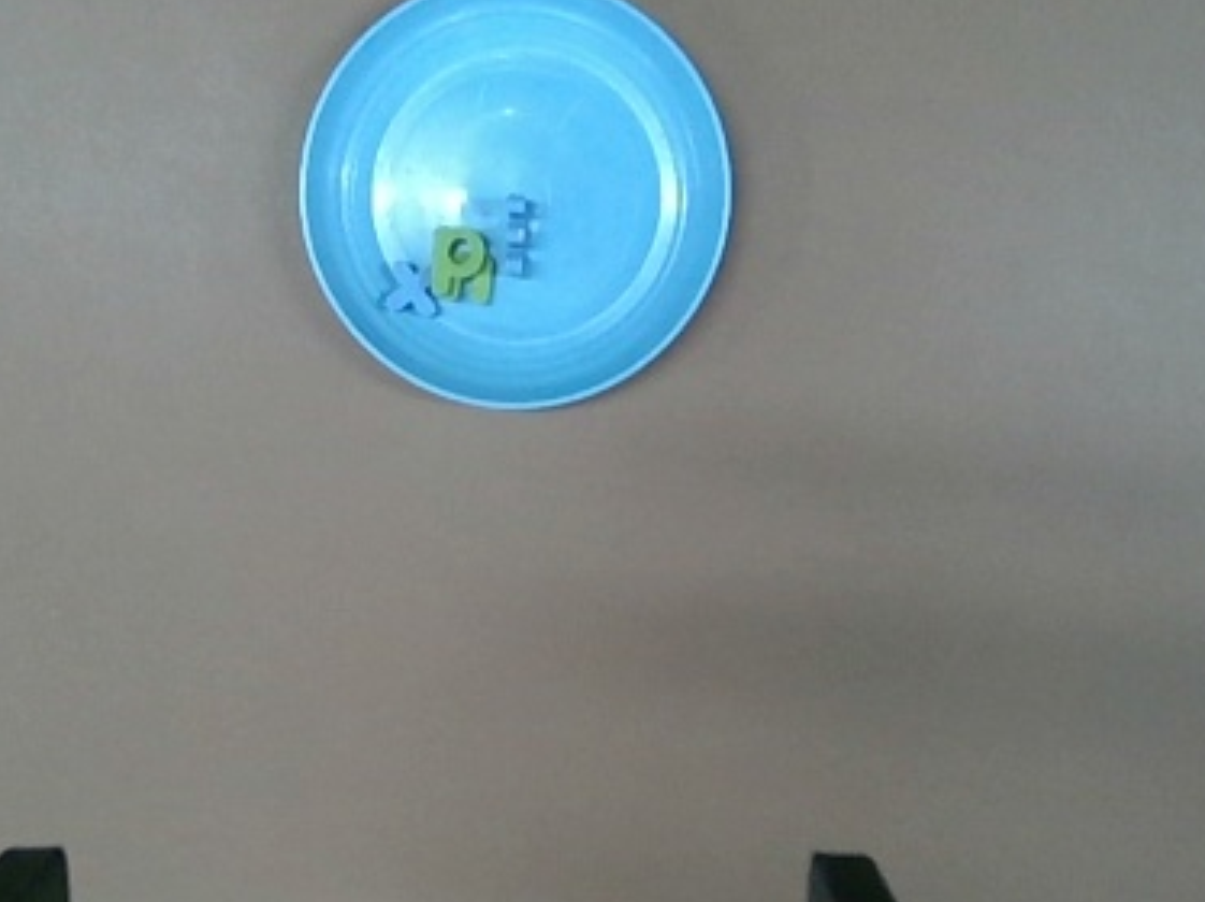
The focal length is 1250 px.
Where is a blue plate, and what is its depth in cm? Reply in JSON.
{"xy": [517, 188], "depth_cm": 59.4}
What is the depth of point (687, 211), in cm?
58.7
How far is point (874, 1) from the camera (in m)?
0.59
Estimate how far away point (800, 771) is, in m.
0.64
